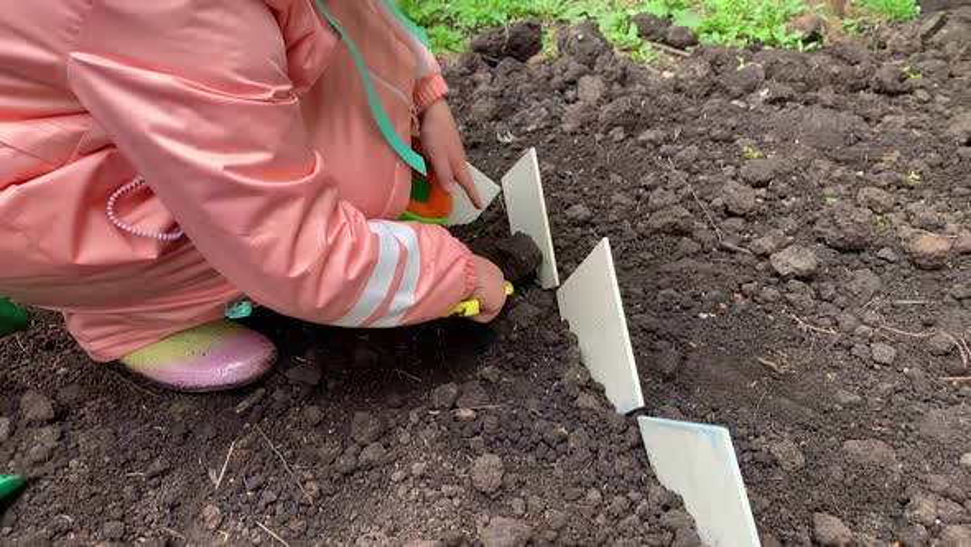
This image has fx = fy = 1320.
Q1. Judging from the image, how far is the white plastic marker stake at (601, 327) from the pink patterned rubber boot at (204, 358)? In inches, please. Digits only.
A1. 13.1

